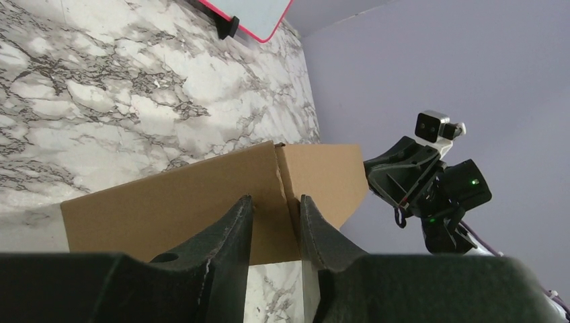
Q: what's the side-to-side gap from the fingers to the box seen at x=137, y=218
(A) left by 88 mm (B) right by 88 mm
A: A
Q: Along the approach direction, how far is the box past the fingertips?
A: 12 mm
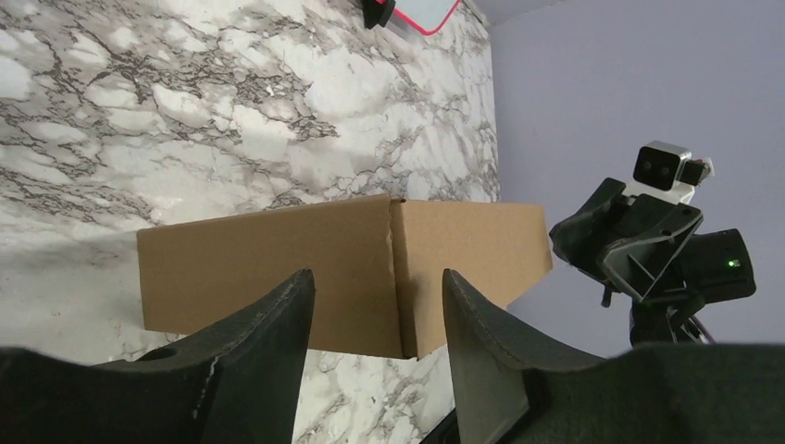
Q: Along the approach direction, how far is the box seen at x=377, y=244 past the fingertips?
A: 9 mm
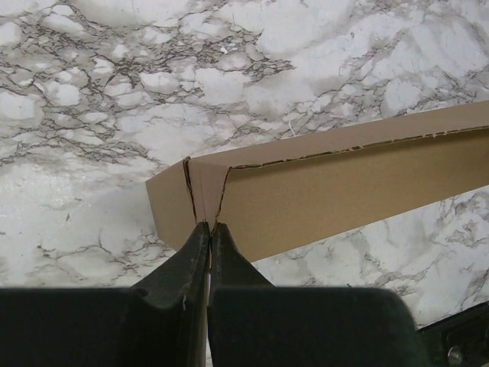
Q: Along the approach direction, how far is the box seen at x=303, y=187 past the fingertips?
(A) 80 mm (B) 42 mm
A: B
